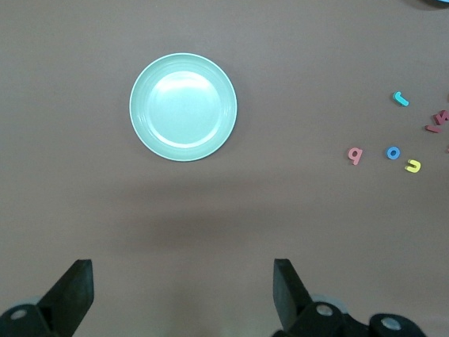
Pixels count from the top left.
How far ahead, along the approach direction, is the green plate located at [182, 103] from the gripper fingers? Approximately 432 millimetres.
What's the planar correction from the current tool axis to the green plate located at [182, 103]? Left 30 millimetres, up 113 millimetres.
